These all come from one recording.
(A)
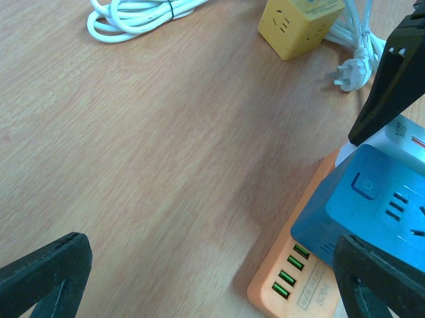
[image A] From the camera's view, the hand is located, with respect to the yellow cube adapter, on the left.
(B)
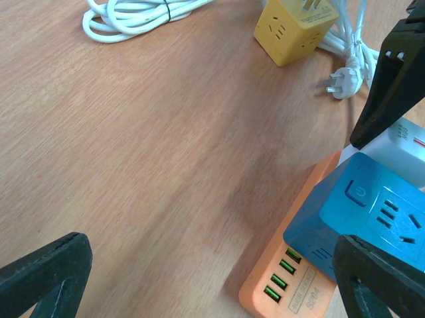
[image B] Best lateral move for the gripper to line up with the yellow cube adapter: right.
